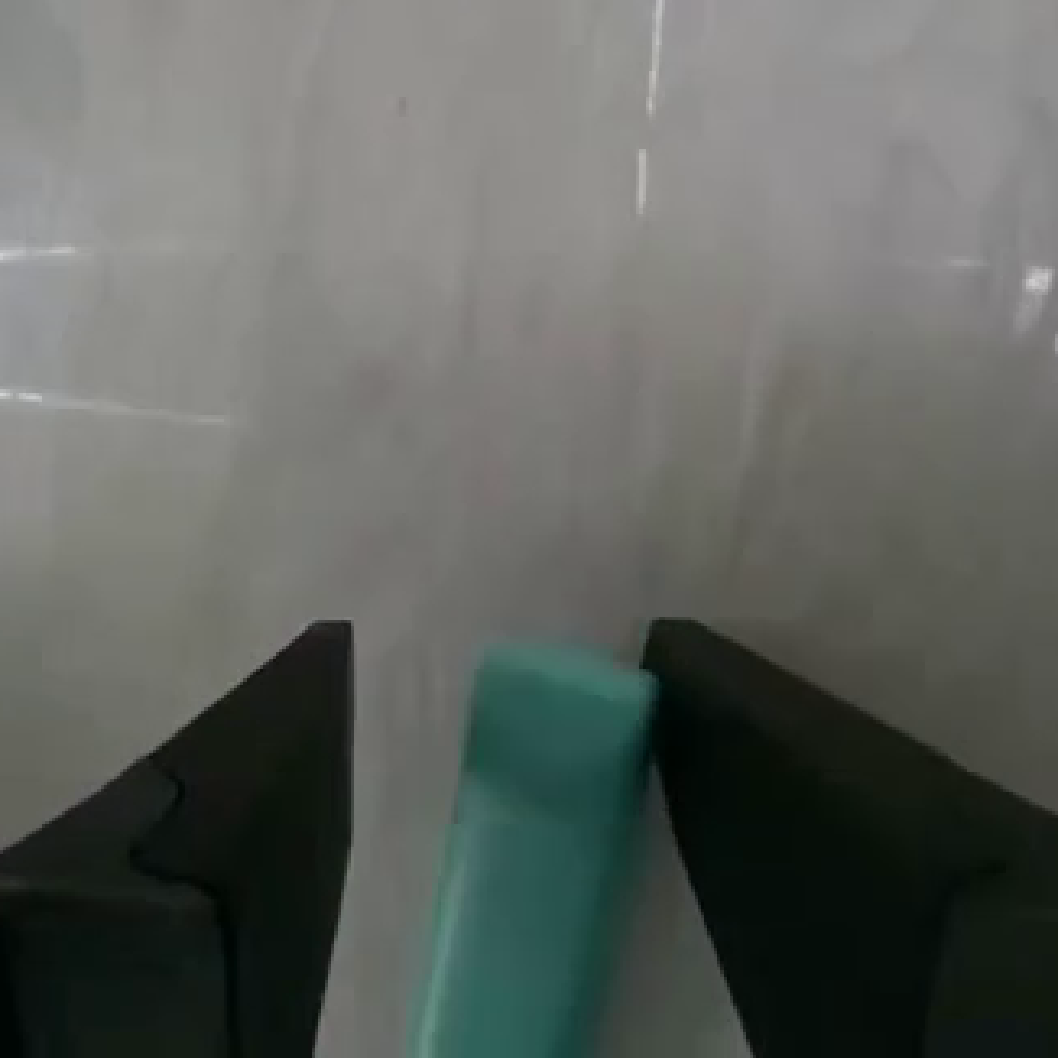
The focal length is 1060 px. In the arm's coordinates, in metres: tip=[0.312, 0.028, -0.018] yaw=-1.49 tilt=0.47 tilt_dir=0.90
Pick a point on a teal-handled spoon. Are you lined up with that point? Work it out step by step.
Teal-handled spoon: pixel (533, 845)
Going straight down, the gripper lands at: (512, 665)
Error right in the picture ~ 0.007 m
Error up in the picture ~ -0.012 m
Picture right, in the arm's axes = (cos(yaw), sin(yaw)) = (cos(-1.49), sin(-1.49)) = (0.081, -0.997)
Picture up, in the arm's axes = (-sin(yaw), cos(yaw)) = (0.997, 0.081)
Move = error right * picture right + error up * picture up = 0.007 * (0.081, -0.997) + (-0.012) * (0.997, 0.081) = (-0.011, -0.008) m
Goal = tip + move = (0.312, 0.028) + (-0.011, -0.008) = (0.301, 0.020) m
Length of the move = sqrt((-0.011)**2 + (-0.008)**2) = 0.014 m
Lined up (within 0.02 m)? 0.014 < 0.02, so yes
